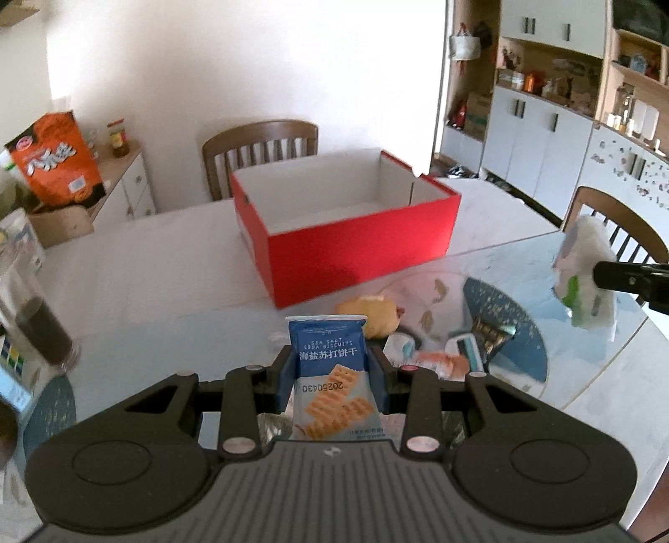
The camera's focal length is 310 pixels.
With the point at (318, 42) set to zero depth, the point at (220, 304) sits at -55.4 cm.
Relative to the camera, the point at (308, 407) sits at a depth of 13.3 cm.
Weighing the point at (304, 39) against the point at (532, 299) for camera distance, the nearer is the point at (532, 299).
